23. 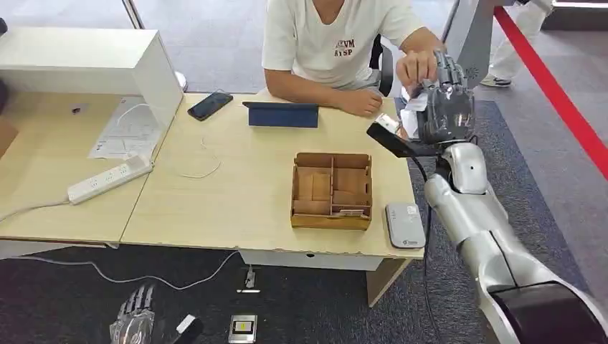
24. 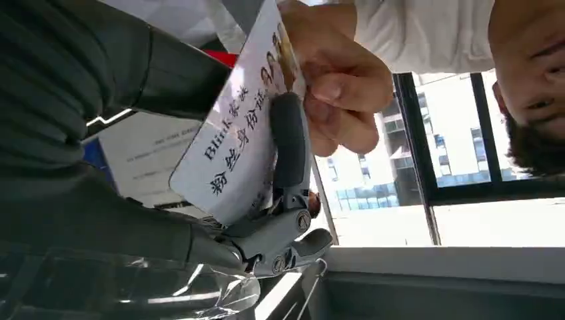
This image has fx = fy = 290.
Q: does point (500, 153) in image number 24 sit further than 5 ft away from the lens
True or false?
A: true
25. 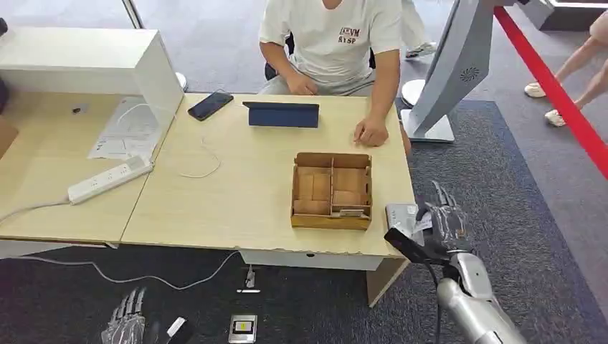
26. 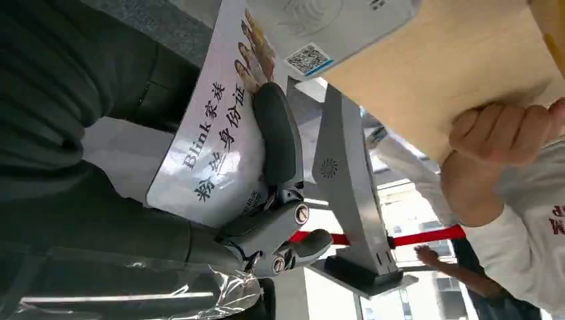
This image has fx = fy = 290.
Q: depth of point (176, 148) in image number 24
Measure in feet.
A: about 12.4 ft
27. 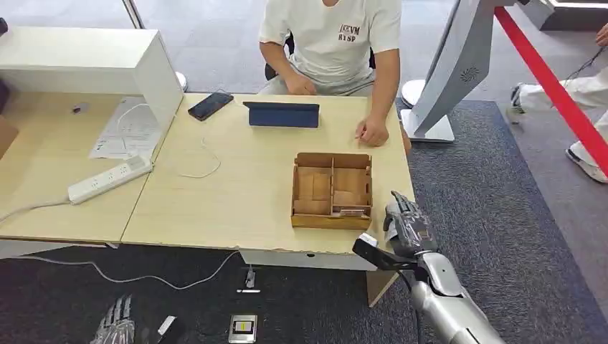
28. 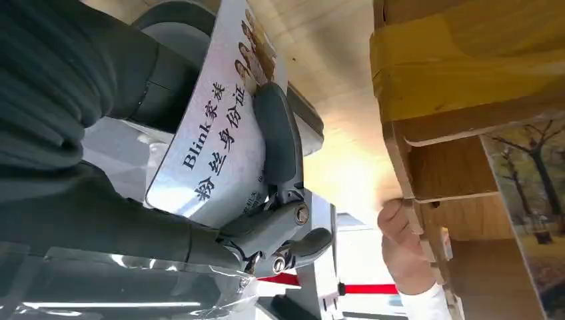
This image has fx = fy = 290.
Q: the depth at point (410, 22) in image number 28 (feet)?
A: about 0.3 ft
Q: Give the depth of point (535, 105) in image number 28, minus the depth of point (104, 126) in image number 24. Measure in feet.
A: -14.8 ft
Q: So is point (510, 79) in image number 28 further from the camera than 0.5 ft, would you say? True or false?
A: false
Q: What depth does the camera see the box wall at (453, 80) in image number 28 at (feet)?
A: about 0.3 ft
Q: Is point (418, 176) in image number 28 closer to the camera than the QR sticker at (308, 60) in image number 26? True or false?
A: true
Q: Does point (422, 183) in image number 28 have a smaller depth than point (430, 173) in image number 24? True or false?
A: true
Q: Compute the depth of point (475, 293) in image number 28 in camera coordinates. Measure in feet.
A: about 0.6 ft
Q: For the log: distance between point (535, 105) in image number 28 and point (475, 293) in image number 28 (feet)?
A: about 0.5 ft
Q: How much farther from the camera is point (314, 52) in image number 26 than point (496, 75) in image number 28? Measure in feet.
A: 0.3 ft
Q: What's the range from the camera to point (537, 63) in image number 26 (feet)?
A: about 0.9 ft
